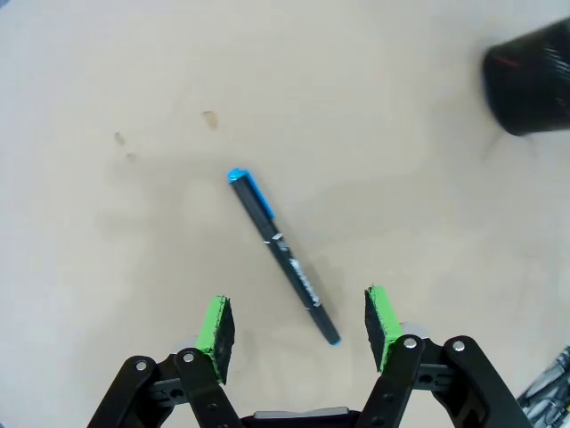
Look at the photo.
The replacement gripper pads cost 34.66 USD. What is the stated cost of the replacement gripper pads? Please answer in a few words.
34.66 USD
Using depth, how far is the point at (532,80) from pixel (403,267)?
I get 16.3 centimetres.
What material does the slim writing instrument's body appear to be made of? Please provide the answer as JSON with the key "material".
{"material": "plastic"}
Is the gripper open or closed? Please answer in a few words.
The gripper is open.
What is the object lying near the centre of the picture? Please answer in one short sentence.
It is a pen or marker.
